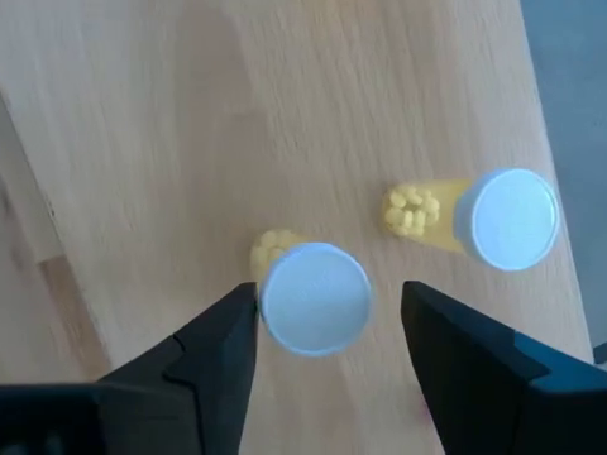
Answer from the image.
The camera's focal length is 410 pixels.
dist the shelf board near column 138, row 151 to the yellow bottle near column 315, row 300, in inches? 3.4 in
